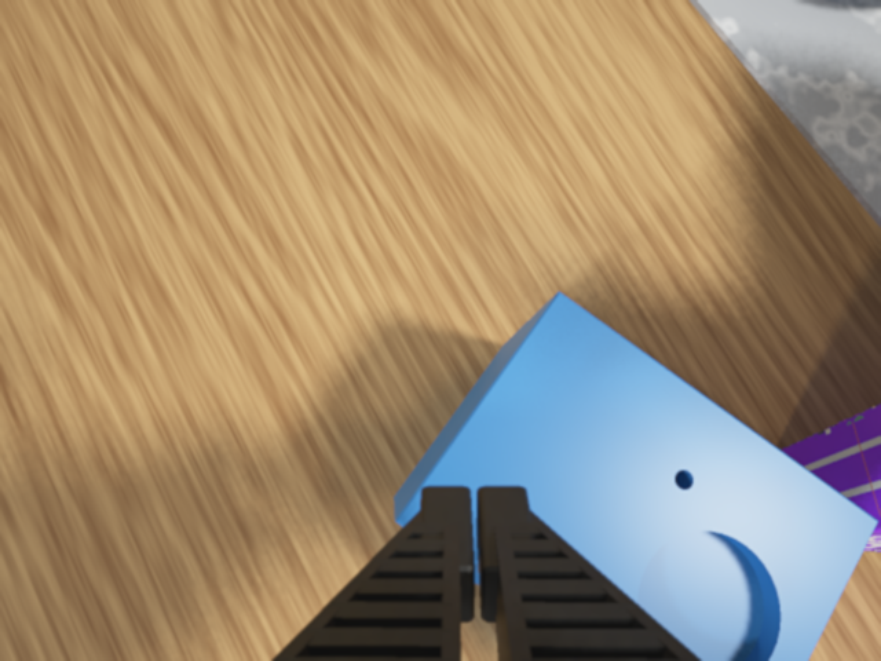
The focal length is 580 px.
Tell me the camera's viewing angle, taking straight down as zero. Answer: 13°
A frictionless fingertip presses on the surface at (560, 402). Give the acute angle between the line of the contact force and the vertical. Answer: 0°
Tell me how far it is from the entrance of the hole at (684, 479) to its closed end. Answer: 0.8 centimeters
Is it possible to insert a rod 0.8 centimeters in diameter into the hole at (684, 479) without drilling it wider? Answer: no
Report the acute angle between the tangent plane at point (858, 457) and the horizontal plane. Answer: 90°
